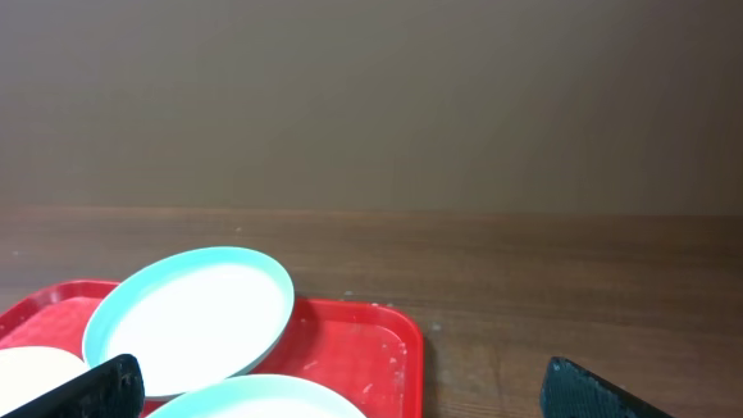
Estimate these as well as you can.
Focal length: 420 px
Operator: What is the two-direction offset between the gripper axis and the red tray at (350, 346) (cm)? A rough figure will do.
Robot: 1 centimetre right, 18 centimetres down
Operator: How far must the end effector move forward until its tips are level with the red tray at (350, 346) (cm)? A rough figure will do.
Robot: 22 centimetres
